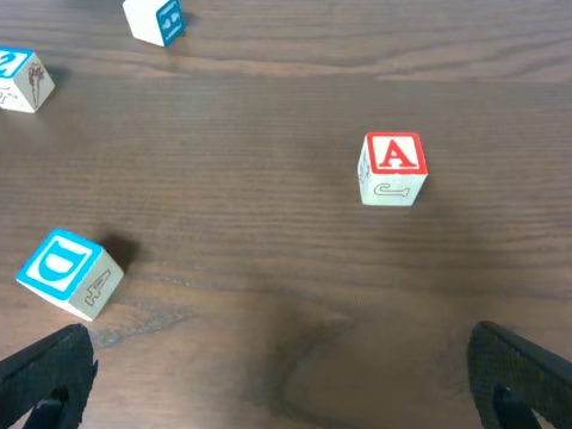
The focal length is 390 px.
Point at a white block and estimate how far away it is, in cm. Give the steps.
Location: (160, 29)
Endpoints: (129, 23), (184, 23)
Span in the image = 184 - 129 = 55 px
Real span: about 4.2 cm
Distance from the camera = focal length * real span / span in the image = 390 * 4.2 / 55 = 29.8 cm
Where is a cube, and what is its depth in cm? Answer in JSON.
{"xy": [11, 73], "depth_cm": 24.8}
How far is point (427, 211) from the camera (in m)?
0.22
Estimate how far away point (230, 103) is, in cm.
27.2
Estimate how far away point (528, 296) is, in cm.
19.6
